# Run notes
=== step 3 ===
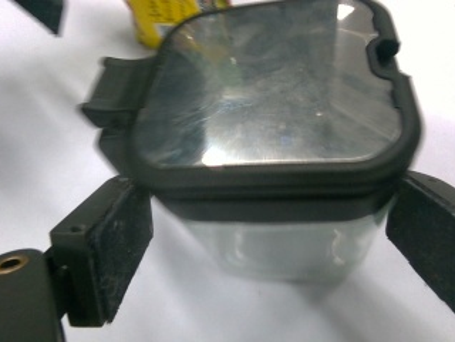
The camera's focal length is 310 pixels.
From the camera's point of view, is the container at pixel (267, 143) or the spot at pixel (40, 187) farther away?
The spot at pixel (40, 187)

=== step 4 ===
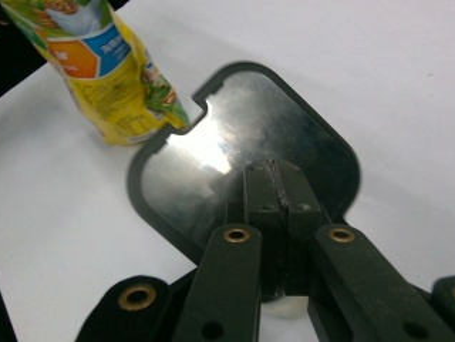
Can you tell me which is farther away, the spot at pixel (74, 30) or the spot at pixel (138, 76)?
The spot at pixel (138, 76)

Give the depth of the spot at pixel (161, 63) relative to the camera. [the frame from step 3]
10.5 cm

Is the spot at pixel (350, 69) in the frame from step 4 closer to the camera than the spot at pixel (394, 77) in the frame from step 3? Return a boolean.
False

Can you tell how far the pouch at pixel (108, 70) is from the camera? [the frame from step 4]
23.0 cm

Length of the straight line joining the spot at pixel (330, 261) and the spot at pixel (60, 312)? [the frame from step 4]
25.7 cm

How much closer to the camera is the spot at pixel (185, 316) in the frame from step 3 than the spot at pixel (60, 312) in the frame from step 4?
10.9 cm

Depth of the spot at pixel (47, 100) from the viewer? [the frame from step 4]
42.5 cm

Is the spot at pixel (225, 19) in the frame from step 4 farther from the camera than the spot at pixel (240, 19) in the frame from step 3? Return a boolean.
True

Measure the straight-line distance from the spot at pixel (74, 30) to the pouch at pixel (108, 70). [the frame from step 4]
3.3 cm

